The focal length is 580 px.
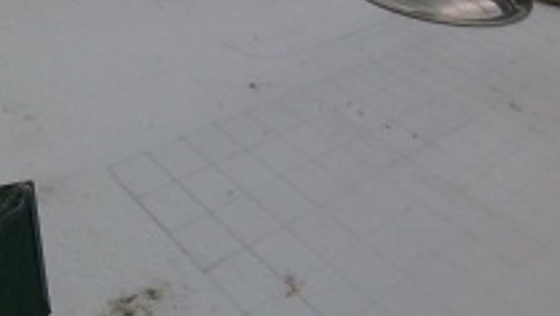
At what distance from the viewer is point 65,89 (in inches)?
11.60

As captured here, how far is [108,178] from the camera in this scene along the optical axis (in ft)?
0.80

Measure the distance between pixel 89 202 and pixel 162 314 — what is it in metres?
0.06

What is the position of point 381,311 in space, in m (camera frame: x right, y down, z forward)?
(0.036, 0.054, 0.205)

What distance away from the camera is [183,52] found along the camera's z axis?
0.34m

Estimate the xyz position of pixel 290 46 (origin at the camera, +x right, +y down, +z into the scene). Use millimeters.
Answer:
(6, -68, 359)

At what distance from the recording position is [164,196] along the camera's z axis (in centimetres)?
24.0

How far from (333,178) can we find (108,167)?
99mm

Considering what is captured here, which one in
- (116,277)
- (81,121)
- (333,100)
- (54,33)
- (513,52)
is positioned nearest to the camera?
(116,277)

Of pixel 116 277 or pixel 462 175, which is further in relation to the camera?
pixel 462 175

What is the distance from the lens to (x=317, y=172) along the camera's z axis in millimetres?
263

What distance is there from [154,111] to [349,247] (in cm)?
12.3

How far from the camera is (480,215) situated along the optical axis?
0.25 meters

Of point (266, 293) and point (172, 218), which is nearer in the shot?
point (266, 293)

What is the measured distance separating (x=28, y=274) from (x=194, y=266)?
5.17 inches

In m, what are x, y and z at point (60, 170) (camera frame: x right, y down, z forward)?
(-0.094, 0.005, 0.246)

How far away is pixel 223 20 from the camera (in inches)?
14.94

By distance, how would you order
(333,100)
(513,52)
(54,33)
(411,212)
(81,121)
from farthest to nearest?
1. (513,52)
2. (54,33)
3. (333,100)
4. (81,121)
5. (411,212)

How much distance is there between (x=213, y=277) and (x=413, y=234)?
8.5 cm

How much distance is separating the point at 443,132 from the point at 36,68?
0.22 metres

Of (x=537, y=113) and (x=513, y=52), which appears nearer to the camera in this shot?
(x=537, y=113)

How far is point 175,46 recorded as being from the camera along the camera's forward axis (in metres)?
0.34

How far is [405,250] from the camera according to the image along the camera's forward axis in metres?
0.23
